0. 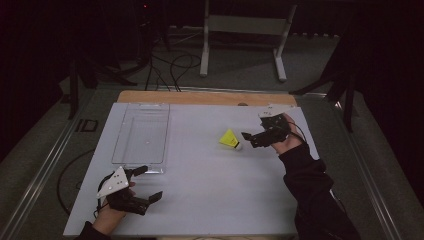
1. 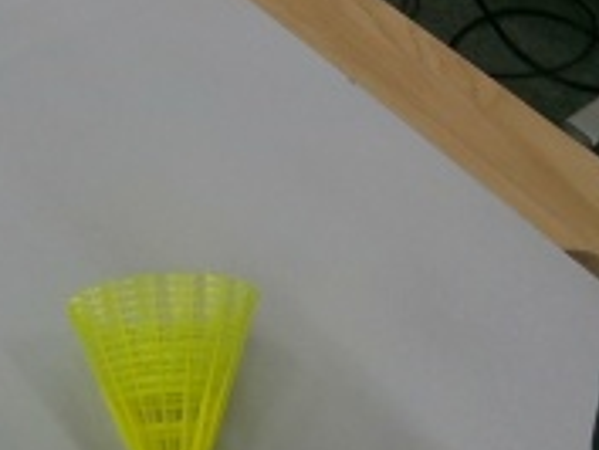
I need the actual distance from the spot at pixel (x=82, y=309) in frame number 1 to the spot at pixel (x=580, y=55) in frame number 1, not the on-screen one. 162.3 cm
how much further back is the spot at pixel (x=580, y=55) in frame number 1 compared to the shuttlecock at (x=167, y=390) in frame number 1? 144.8 cm
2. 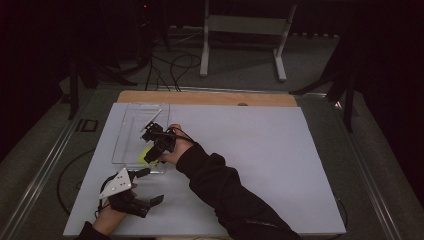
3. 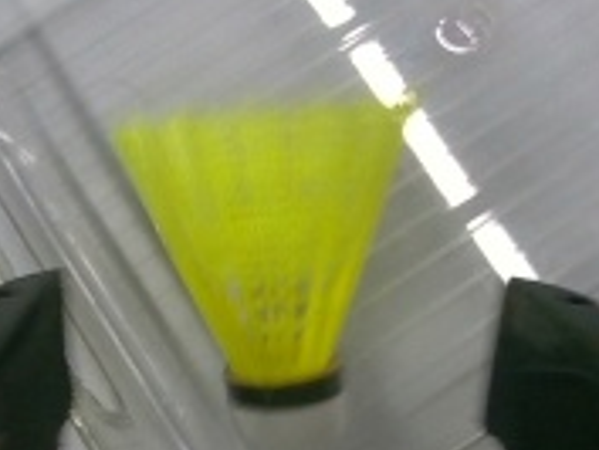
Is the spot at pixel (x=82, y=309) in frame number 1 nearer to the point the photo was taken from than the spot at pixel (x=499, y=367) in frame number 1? Yes
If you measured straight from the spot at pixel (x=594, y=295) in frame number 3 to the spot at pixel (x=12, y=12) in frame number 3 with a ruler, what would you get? 18.1 cm
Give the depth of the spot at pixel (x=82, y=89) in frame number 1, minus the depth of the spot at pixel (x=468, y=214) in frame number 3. 13.4 cm
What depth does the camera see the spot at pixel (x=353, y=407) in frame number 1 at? 27.1 cm
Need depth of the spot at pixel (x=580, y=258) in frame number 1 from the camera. 37.5 cm
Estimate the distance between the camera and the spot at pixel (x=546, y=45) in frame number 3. 21.5 cm
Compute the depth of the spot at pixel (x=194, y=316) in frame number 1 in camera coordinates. 21.8 cm
